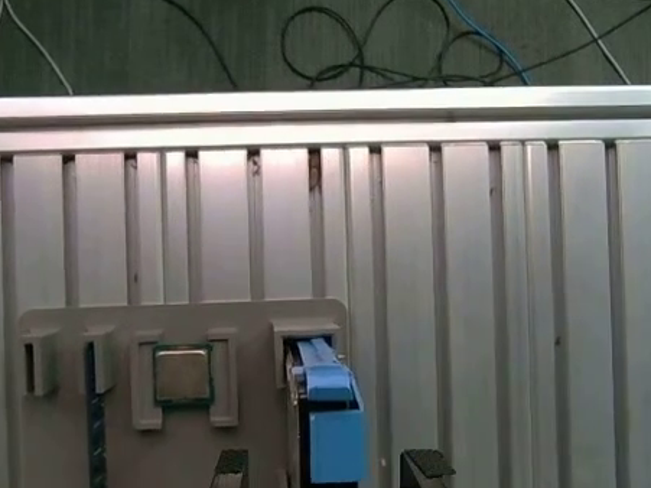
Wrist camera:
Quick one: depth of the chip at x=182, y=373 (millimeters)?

Approximately 344 mm.

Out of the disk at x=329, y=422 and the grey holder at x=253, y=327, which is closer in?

The disk.

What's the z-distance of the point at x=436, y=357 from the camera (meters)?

Approximately 0.382 m.

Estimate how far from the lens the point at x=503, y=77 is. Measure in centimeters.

Approximately 127.3 cm.

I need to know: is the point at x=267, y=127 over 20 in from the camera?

Nope.

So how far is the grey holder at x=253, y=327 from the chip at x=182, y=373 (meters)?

Approximately 0.052 m.

